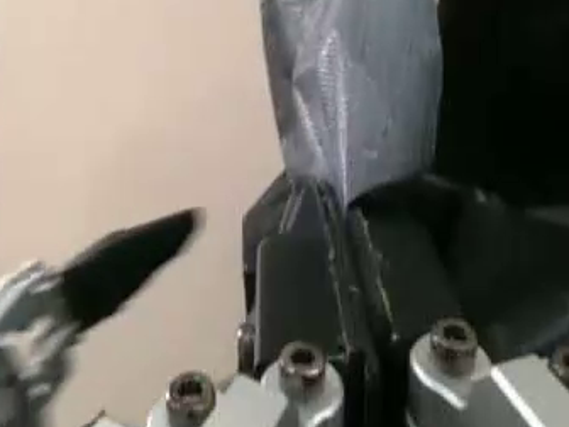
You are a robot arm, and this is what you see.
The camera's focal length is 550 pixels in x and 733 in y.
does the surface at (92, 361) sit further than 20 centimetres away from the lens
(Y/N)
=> Y
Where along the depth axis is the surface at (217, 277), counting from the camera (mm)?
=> roughly 442 millimetres
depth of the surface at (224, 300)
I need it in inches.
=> roughly 17.2 inches
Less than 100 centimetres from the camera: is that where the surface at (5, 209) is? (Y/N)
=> Y
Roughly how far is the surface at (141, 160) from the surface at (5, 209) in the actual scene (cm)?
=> roughly 20.3 centimetres
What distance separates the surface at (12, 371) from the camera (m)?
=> roughly 0.190 metres
